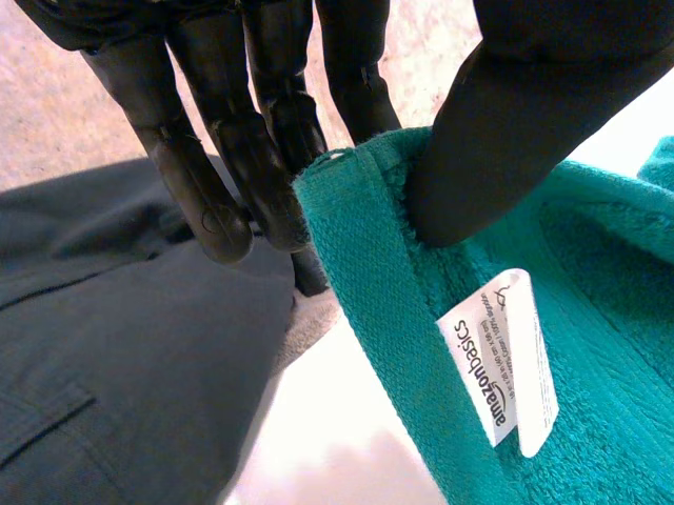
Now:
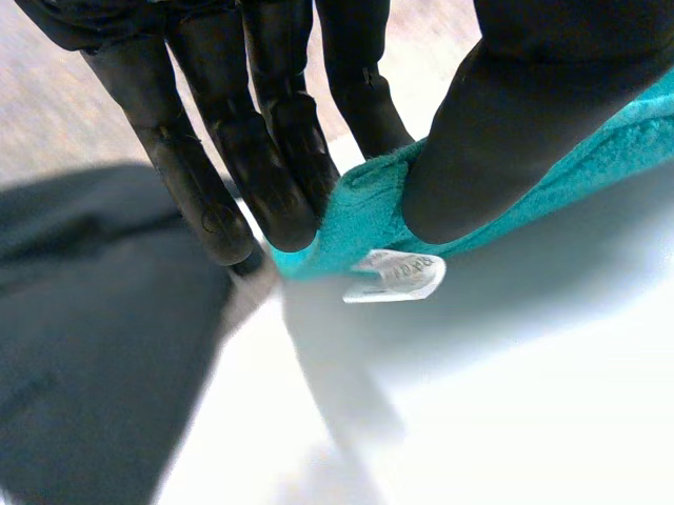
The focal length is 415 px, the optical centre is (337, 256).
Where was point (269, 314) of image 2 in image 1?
[334, 338]
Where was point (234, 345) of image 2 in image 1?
[295, 369]
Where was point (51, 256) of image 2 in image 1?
[108, 251]
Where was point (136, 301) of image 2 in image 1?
[193, 309]
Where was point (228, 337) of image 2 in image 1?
[288, 359]
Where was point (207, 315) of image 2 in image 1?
[268, 331]
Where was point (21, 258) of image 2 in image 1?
[78, 251]
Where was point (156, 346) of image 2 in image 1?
[211, 364]
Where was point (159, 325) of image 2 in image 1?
[216, 340]
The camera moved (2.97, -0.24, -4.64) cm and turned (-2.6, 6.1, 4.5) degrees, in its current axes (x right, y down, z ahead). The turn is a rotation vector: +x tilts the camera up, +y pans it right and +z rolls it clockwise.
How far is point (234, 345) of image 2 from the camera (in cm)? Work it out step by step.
Same point in image 1: (295, 369)
Lens distortion: small
Without the rotation = (295, 369) rotated by (2.6, -6.1, -4.5) degrees = (259, 355)
Parallax in x = 259 - 234 = 25 px
Pixels from centre = 259 - 337 = -78 px
Depth = (focal length * move right - pixels from centre * move ahead) / parallax = (415 * 2.97 - (-78) * (-4.64)) / 25 = (1232.55 - 361.92) / 25 = 870.63 / 25 = 34.8 cm
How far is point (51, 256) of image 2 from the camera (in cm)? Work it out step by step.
Same point in image 1: (108, 251)
Lens distortion: small
Without the rotation = (108, 251) rotated by (2.6, -6.1, -4.5) degrees = (46, 252)
Parallax in x = 46 - 51 = -5 px, too small to triangulate
Depth ≈ 35.7 cm
